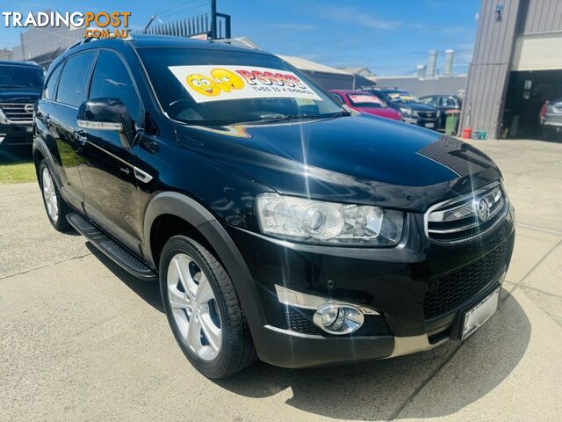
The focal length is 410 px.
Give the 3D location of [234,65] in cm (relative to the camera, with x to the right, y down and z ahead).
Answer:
(-34, -105, 300)

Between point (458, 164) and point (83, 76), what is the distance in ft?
9.61

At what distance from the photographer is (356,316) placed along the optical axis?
1.74 metres

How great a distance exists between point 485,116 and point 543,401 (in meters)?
13.5

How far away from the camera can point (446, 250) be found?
178 cm

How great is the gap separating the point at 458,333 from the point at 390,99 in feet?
49.0

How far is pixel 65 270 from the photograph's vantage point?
11.5 ft

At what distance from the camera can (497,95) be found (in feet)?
43.4

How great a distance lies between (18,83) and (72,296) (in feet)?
26.9

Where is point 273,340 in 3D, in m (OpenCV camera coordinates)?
(-0.03, 0.56, 1.79)

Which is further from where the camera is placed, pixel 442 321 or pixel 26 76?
pixel 26 76

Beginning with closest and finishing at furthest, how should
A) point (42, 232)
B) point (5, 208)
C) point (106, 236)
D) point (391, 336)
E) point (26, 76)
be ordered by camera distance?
point (391, 336) → point (106, 236) → point (42, 232) → point (5, 208) → point (26, 76)

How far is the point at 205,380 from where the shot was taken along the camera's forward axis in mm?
2217

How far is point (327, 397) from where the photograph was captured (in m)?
2.08

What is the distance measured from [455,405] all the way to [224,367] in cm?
115

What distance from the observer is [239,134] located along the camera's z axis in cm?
212

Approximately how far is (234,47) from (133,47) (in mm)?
865

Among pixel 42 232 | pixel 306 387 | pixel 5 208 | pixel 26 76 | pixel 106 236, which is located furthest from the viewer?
pixel 26 76

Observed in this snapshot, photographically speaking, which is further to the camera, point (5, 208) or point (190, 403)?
point (5, 208)

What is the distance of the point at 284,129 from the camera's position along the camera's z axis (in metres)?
2.31

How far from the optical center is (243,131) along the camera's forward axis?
7.23 feet

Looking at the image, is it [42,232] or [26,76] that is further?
[26,76]

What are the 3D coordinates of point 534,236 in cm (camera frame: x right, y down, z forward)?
(261, 26, 427)
